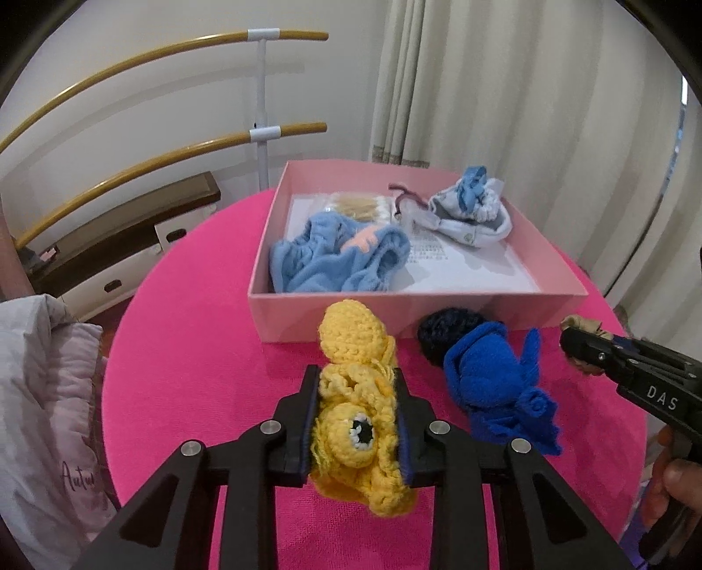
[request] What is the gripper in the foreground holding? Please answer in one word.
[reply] Toy
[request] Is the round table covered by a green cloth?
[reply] No, the cloth is bright pink.
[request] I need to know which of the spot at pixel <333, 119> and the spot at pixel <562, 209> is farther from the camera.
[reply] the spot at pixel <333, 119>
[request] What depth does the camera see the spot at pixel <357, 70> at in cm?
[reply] 118.1 centimetres
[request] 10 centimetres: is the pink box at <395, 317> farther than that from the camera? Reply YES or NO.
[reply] YES
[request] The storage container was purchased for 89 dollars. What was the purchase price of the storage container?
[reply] The storage container was purchased for 89 dollars.
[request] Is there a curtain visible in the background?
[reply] Yes, there is.
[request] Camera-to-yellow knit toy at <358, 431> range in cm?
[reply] 8.2 centimetres
